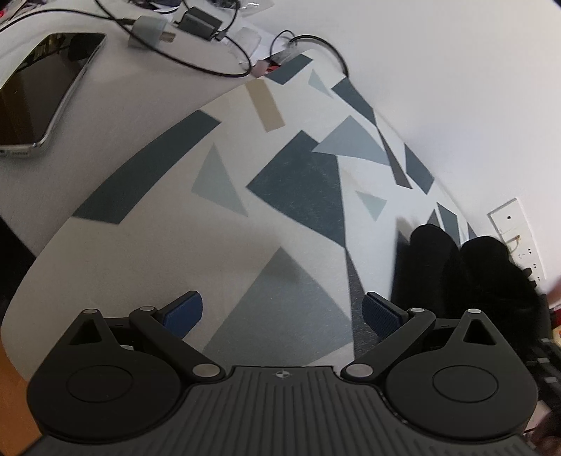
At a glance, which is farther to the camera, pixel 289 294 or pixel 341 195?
pixel 341 195

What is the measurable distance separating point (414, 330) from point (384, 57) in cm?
52.3

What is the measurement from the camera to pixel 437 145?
0.484 m

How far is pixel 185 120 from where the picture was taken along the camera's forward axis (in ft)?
0.689

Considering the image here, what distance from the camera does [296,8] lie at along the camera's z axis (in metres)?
0.389

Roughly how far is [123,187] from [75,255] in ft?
0.194

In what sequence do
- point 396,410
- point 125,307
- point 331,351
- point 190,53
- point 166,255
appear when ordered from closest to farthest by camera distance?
point 396,410 → point 125,307 → point 166,255 → point 331,351 → point 190,53

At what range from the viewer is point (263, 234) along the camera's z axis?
0.215 metres

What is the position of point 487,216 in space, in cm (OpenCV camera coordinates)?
(53.3, -3.0, 52.6)

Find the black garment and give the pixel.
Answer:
(467, 277)

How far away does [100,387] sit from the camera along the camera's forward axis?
44 millimetres

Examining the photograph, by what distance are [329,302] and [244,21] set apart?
491mm

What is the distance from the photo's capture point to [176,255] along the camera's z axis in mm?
165

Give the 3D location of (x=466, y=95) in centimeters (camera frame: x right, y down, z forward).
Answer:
(37.5, -26.8, 38.4)

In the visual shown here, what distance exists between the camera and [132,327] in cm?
8.0

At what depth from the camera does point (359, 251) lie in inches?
10.59

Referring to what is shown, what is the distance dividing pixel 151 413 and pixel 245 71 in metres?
0.363

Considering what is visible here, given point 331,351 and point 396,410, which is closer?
point 396,410
